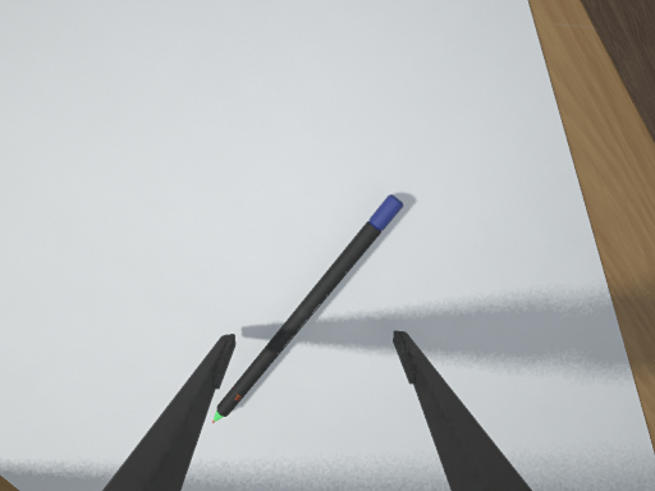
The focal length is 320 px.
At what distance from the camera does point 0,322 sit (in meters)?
0.14

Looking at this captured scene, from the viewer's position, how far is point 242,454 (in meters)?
0.17

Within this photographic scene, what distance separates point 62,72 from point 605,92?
198mm

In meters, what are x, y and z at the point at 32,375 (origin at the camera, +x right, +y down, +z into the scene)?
(-0.144, 0.063, 0.154)

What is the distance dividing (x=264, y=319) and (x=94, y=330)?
0.08m

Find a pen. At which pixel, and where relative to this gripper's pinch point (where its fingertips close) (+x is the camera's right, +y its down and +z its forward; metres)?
(311, 303), offset (-0.001, -0.017, -0.009)

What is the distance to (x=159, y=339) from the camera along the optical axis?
0.15 metres

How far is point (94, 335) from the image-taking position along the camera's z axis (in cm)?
14.7

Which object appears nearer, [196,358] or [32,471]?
[196,358]

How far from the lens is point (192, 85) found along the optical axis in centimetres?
11.4

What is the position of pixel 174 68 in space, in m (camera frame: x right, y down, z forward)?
(-0.054, -0.063, 0.112)

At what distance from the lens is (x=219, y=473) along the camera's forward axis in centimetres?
17.7

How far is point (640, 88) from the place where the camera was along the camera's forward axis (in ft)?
2.47

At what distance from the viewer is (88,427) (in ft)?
0.54

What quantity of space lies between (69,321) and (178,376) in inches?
2.15

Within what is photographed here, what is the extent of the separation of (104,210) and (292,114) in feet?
0.28

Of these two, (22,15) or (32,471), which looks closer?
(22,15)

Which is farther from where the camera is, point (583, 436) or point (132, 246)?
point (583, 436)
